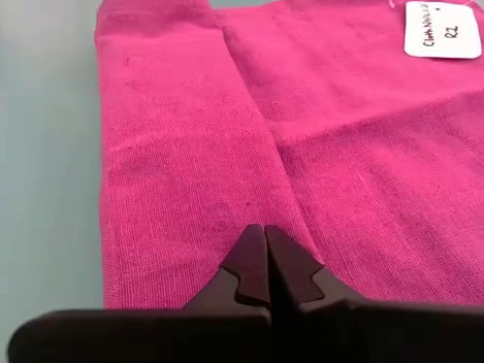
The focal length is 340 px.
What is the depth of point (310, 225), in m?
0.136
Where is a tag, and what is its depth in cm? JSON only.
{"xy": [443, 36], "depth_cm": 21.7}
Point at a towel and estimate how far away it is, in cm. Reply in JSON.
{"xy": [282, 125], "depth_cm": 17.3}
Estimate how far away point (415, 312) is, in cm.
3.5
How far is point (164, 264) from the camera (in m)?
0.115
